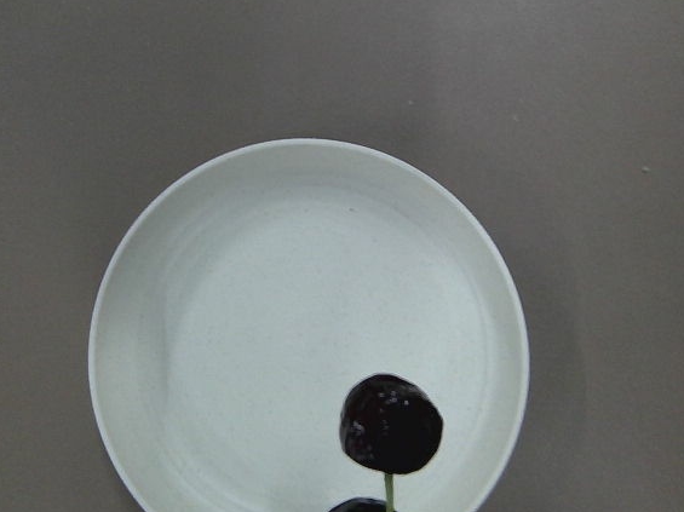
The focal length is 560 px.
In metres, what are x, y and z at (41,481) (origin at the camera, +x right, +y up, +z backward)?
(-0.151, -0.113, -0.281)

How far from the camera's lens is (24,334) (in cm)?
28.5

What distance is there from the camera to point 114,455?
25.1 cm

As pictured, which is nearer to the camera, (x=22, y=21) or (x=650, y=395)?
(x=650, y=395)

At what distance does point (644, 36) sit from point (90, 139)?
283mm

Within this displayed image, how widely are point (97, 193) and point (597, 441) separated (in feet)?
0.901

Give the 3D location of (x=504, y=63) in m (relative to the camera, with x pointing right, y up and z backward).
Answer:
(0.080, 0.095, -0.276)

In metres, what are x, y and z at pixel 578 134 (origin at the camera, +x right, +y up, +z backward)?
(0.115, 0.059, -0.272)

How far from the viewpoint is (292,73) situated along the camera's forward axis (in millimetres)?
284

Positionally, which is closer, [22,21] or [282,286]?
[282,286]

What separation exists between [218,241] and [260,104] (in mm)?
73

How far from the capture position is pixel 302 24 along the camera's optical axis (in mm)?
285

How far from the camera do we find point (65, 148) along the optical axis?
0.290m

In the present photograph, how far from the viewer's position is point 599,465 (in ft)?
0.865

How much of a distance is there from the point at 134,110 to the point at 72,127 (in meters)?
0.034

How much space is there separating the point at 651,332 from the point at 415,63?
17.3 centimetres

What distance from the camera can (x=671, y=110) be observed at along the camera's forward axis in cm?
27.0

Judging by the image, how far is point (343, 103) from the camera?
0.281 m

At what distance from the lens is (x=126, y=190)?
28.6 centimetres

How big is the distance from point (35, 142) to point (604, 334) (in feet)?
0.989

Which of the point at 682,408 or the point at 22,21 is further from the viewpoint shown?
the point at 22,21
